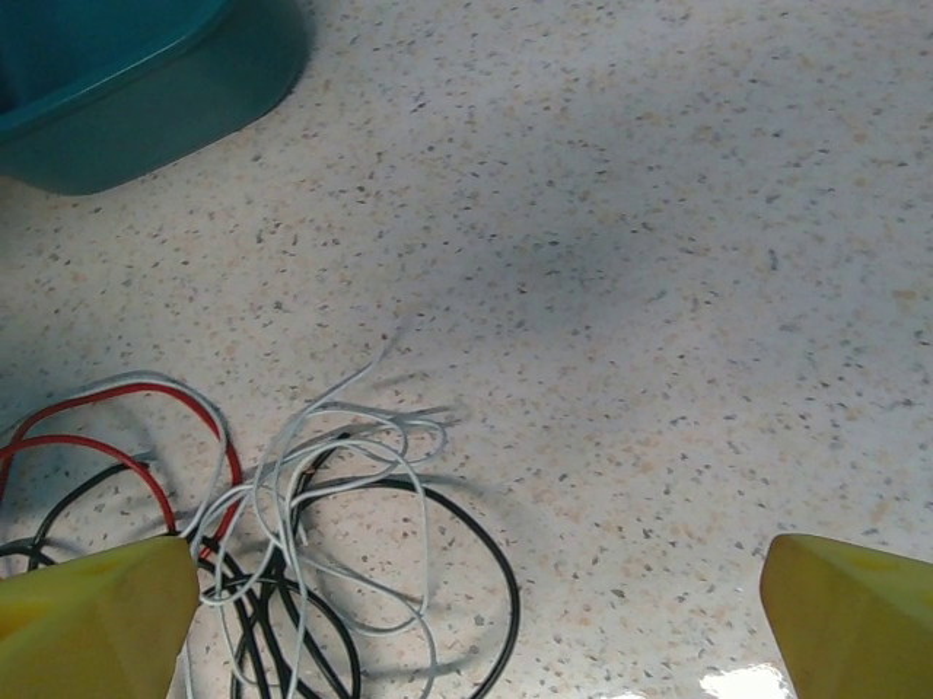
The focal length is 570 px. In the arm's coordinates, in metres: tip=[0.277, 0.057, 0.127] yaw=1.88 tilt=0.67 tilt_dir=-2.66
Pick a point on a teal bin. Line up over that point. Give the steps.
Teal bin: at (118, 86)
Going straight down, the gripper lands at: (521, 512)
Offset right in the image ≈ -0.125 m
Offset up in the image ≈ 0.141 m
Image right, in the arm's axes = (cos(yaw), sin(yaw)) = (cos(1.88), sin(1.88)) = (-0.304, 0.953)
Image up, in the arm's axes = (-sin(yaw), cos(yaw)) = (-0.953, -0.304)
Move = offset right · image right + offset up · image up = -0.125 · (-0.304, 0.953) + 0.141 · (-0.953, -0.304) = (-0.096, -0.162) m
Goal = tip + move = (0.277, 0.057) + (-0.096, -0.162) = (0.181, -0.105) m
Distance to move = √((-0.096)² + (-0.162)²) = 0.188 m
Lined up to begin with (within 0.02 m)? 0.188 ≥ 0.02, so no
